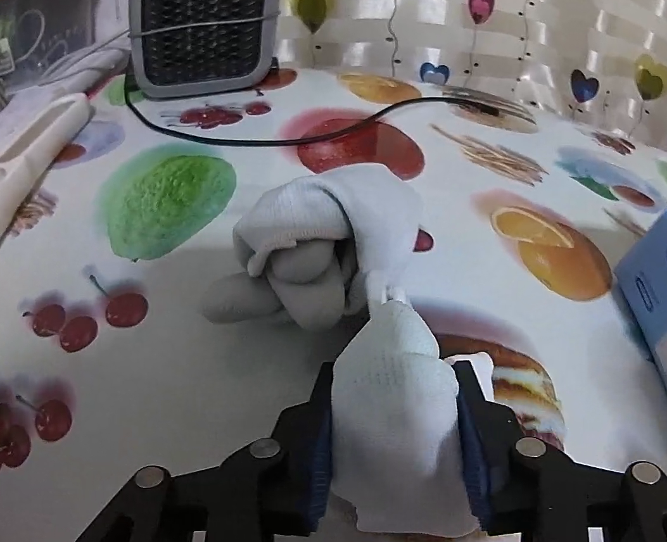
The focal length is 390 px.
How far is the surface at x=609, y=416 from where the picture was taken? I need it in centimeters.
Approx. 12.6 centimetres.
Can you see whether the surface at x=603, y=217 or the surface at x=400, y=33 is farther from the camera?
The surface at x=400, y=33.
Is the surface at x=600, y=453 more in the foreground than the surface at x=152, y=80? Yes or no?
Yes.
